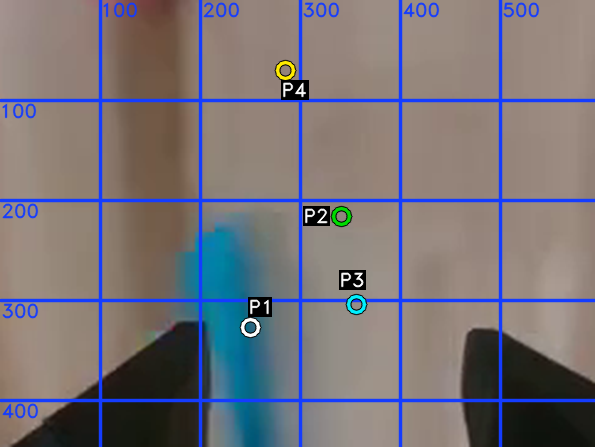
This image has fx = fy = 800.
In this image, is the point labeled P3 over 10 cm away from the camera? yes
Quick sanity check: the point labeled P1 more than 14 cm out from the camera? yes
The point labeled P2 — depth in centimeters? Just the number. 18.2
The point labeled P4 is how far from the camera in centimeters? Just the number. 17.3
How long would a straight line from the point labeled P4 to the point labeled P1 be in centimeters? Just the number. 5.9
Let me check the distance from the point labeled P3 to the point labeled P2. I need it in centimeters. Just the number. 2.2
